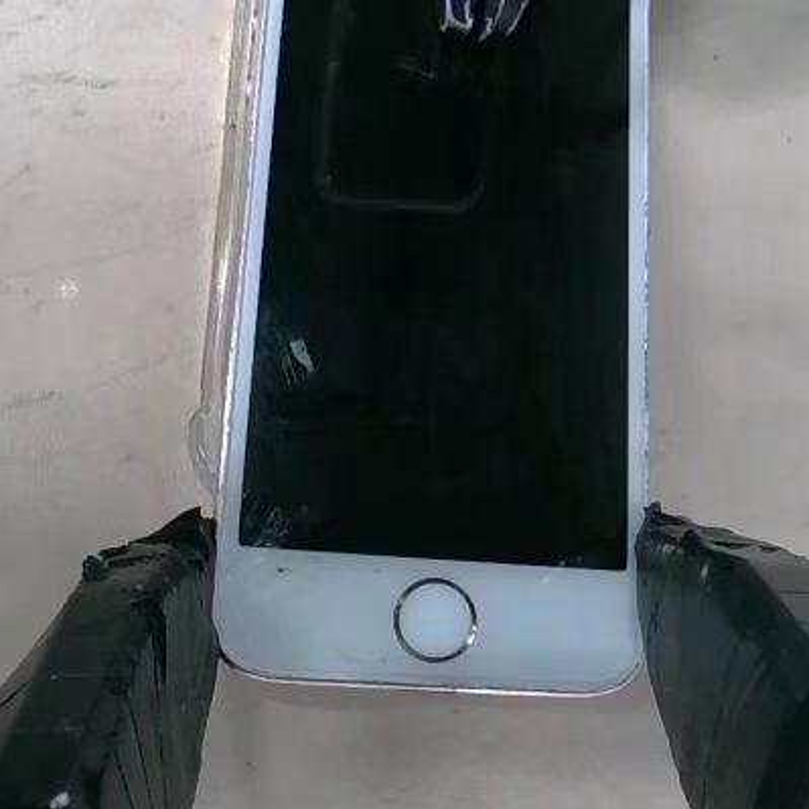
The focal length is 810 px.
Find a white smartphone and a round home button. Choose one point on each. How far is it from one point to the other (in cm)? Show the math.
White smartphone: at (430, 477), depth ≈ 10.0 cm
Round home button: at (434, 617), depth ≈ 9.7 cm
Difference in the image plane ≈ 1.7 cm
Depth difference = 10.0 - 9.7 = 0.3 cm
Total distance = √(difference in the image plane² + depth difference²) = √(1.7² + 0.3²) = 1.7 cm
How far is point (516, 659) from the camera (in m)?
0.097
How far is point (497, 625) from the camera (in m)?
0.097
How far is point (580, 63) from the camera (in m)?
0.109
